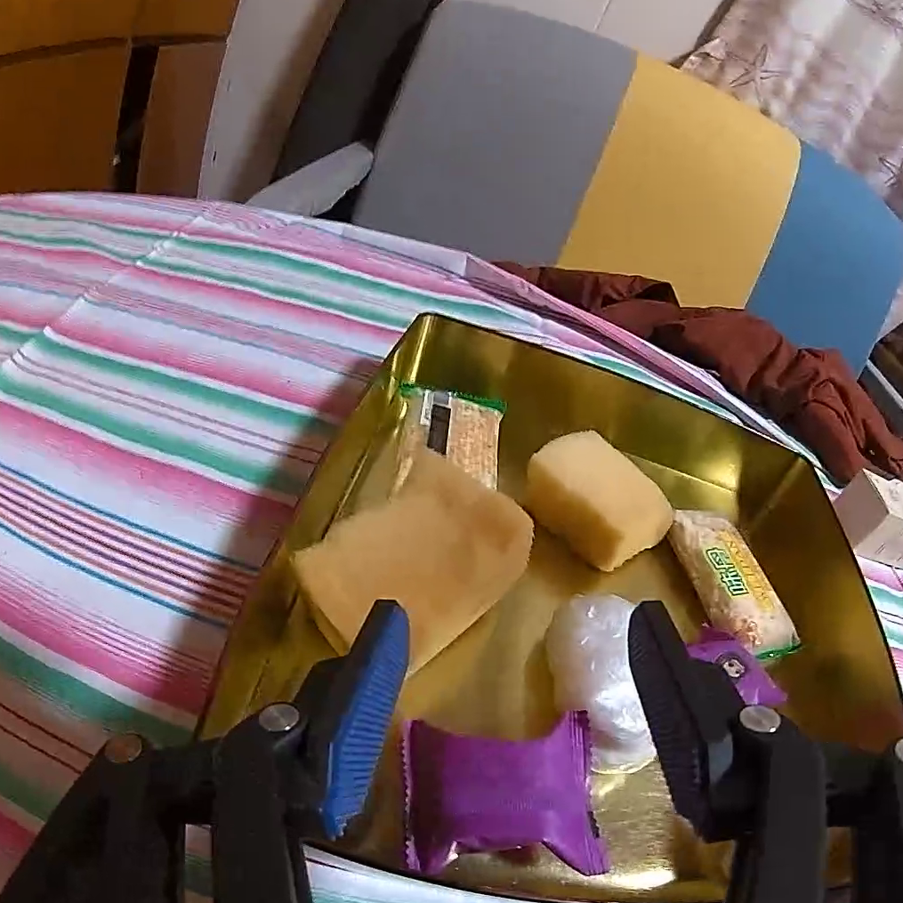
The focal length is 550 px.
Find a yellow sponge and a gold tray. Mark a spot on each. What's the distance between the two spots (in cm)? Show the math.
Yellow sponge: at (585, 489), depth ≈ 26.1 cm
Gold tray: at (487, 686), depth ≈ 20.5 cm
Gap across the image ≈ 8.8 cm
Depth gap = 26.1 − 20.5 = 5.6 cm
Total distance = √(gap across the image² + depth gap²) = √(8.8² + 5.6²) = 10.4 cm
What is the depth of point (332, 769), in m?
0.067
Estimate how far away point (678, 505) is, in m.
0.337
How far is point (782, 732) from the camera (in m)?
0.071
